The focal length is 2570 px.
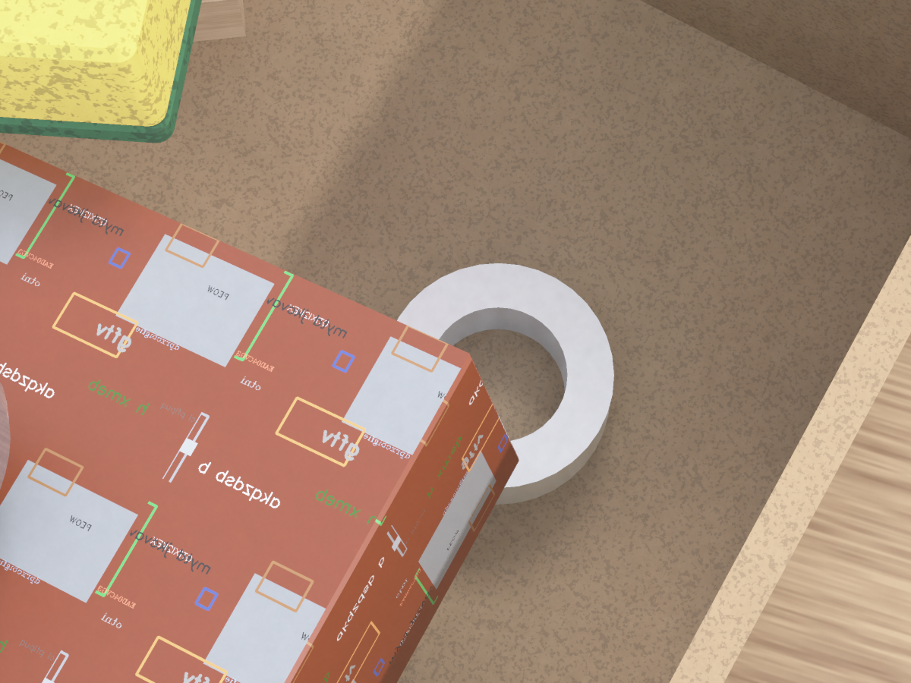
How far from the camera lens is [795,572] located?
0.601 m

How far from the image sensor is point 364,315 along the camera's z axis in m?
0.499

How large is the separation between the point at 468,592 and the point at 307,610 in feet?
0.404

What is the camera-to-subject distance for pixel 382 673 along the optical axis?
52.0cm

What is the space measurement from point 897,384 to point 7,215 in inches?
8.63

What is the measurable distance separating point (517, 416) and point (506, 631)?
2.02 inches

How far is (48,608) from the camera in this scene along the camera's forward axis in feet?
1.600

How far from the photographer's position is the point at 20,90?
0.513m

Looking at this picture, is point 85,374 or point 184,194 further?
point 184,194

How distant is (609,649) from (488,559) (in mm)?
35

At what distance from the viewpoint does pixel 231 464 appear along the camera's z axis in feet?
1.615

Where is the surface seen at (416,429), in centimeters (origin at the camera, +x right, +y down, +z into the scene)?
(-0.7, 1.7, 48.8)

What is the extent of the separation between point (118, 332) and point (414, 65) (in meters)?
0.151

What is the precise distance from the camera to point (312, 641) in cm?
47.6

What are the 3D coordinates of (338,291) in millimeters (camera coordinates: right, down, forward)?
(-28, -12, 617)

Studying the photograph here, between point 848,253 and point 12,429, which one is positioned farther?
point 848,253

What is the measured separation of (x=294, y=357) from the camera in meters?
0.498

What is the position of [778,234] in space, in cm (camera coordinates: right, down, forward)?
(7.8, -2.6, 61.9)

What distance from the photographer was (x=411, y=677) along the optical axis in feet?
1.943

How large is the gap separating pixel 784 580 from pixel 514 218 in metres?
0.108
